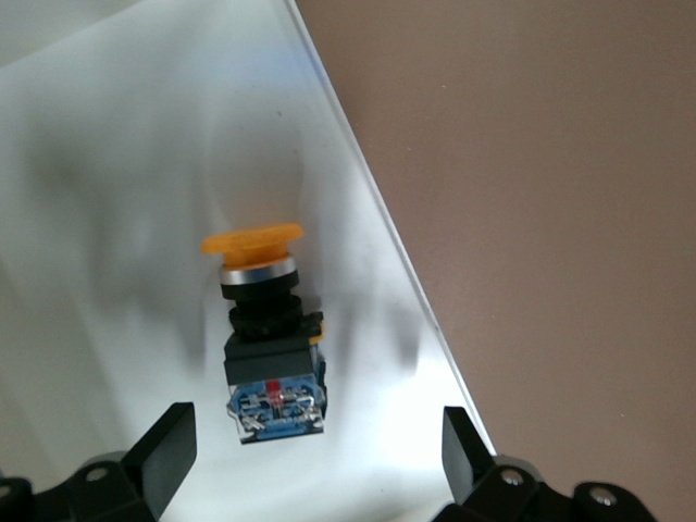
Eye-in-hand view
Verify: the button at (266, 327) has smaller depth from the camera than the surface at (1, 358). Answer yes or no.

yes

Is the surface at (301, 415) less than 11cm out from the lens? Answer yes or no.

no

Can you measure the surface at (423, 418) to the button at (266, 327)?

90mm

